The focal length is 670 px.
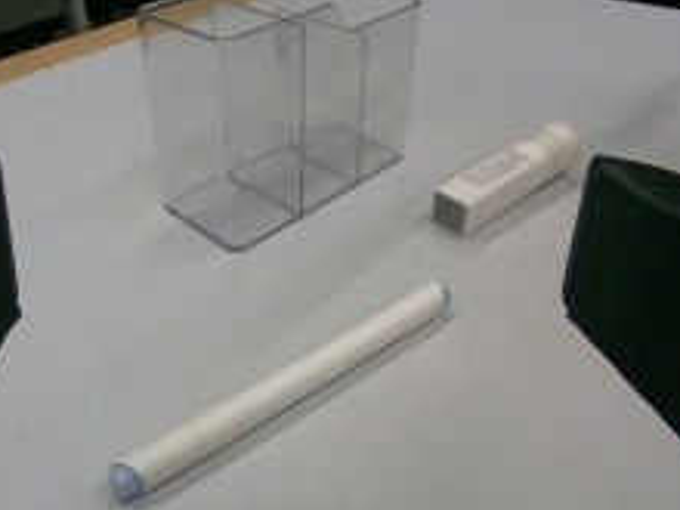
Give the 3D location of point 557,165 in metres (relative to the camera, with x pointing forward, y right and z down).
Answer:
(0.350, 0.106, -0.045)

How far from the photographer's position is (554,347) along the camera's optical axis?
0.27 meters

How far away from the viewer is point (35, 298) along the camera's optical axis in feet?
0.92

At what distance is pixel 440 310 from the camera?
0.28m

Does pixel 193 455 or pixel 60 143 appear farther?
pixel 60 143

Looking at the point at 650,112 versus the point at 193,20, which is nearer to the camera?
the point at 193,20

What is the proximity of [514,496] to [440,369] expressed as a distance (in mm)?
54

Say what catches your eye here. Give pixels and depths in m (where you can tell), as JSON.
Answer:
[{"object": "clear plastic organizer", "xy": [279, 94]}, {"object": "thin white stick", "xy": [282, 387], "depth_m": 0.234}, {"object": "short white tube", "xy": [508, 174], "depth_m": 0.330}]

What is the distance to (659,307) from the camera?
8.8cm

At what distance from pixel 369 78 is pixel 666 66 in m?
0.26

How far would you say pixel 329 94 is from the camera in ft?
0.99

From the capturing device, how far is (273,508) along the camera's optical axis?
8.28 inches

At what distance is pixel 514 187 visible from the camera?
333 millimetres

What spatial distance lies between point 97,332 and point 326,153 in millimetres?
133

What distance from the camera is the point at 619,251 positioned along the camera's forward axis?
94mm

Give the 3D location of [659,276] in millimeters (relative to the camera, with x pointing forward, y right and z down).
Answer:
(88, 39, 2)

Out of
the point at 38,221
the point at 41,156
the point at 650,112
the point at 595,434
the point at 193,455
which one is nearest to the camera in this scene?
the point at 193,455
